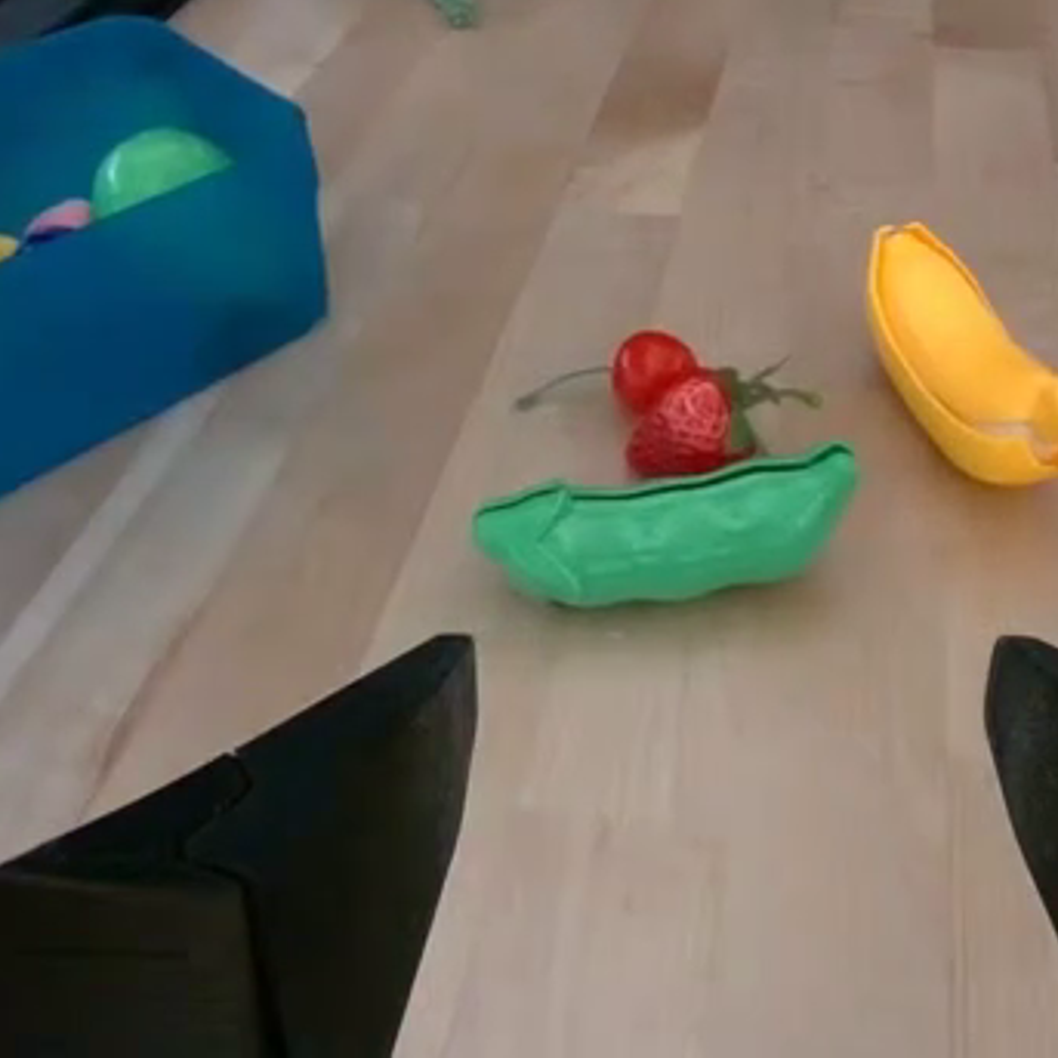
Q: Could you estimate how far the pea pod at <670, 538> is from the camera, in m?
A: 0.231 meters
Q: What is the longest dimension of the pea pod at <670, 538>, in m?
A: 0.082 meters
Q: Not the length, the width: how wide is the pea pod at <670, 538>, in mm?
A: 28 millimeters
